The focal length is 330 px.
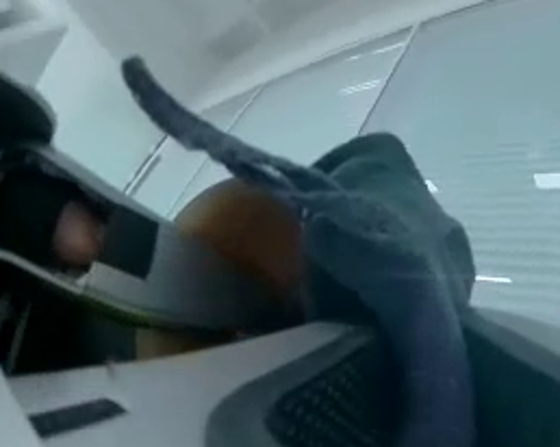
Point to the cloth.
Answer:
(409, 315)

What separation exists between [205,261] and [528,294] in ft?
1.390

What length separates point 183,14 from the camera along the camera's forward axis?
3.289 meters

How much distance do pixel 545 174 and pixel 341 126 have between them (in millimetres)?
624

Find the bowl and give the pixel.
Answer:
[222, 250]

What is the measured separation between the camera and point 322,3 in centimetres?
224.3

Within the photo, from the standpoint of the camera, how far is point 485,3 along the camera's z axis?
2.460 ft

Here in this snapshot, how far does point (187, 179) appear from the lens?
5.763 ft

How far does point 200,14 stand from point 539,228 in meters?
3.707

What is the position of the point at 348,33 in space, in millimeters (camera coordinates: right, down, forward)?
(271, -900, 1399)

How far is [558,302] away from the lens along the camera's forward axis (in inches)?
12.50

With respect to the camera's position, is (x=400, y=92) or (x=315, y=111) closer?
(x=400, y=92)

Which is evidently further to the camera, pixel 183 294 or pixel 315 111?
pixel 315 111

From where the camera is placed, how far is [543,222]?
37.2 cm

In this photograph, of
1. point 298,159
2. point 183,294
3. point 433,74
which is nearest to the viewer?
point 183,294

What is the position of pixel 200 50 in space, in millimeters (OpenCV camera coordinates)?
(-1008, -1862, 3612)

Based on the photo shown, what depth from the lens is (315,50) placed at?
61.02 inches

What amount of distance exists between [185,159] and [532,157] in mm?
1918

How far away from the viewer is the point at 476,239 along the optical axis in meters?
0.453
